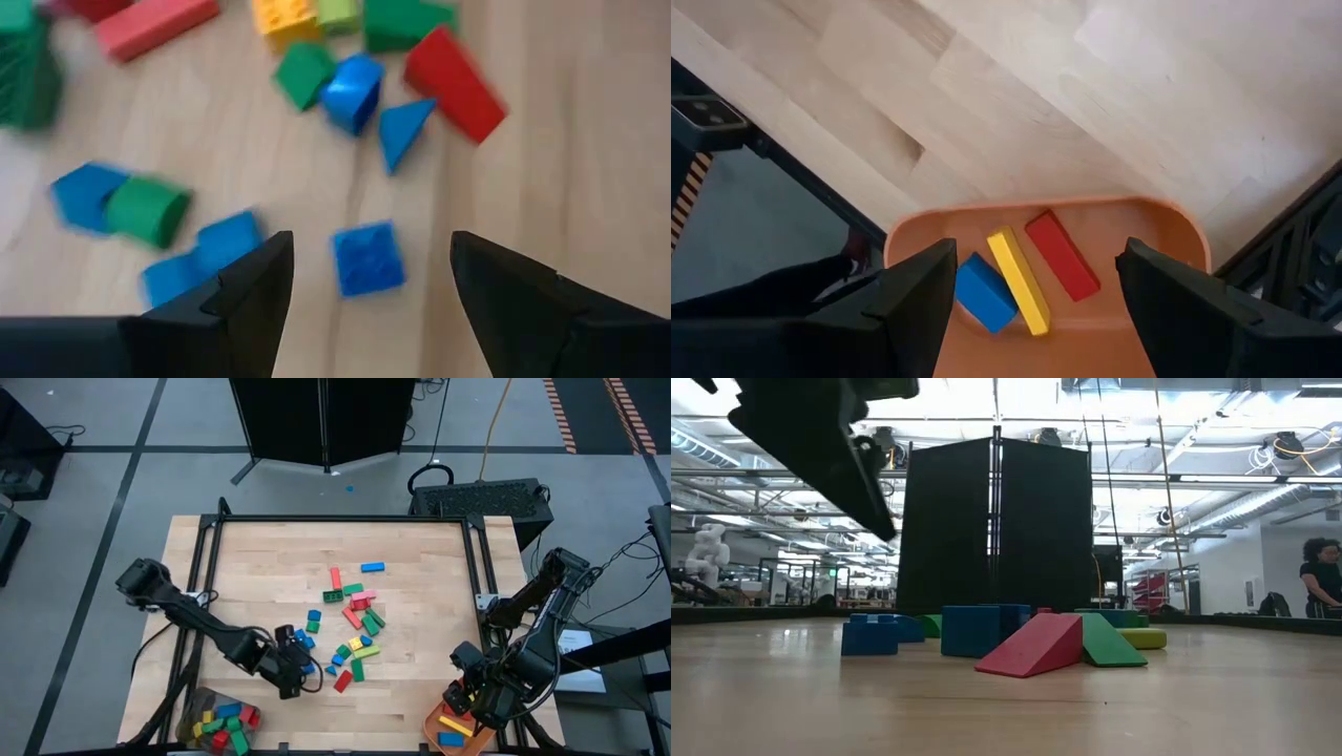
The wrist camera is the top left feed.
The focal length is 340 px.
In the gripper's forward direction, the gap from the tips to the small blue square block at (368, 257) measures 5.3 cm.
Judging by the wrist camera, the tool tip reaches alignment with the small blue square block at (368, 257) by moving down.
